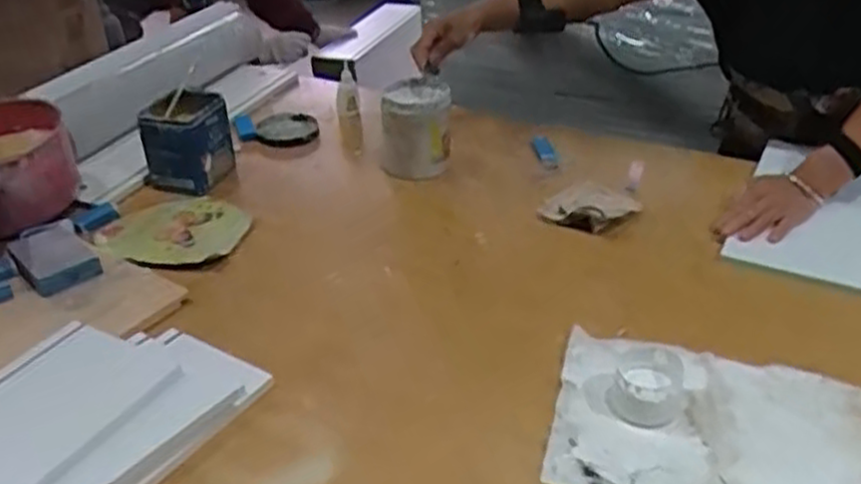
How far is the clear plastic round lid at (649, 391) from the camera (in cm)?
73.0
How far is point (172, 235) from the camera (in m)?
1.016
